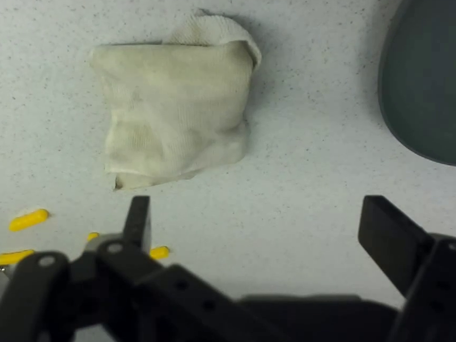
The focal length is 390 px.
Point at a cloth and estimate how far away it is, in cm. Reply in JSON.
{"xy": [175, 84], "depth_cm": 29.3}
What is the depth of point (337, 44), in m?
0.296
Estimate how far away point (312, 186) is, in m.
0.417
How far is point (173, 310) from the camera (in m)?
0.085
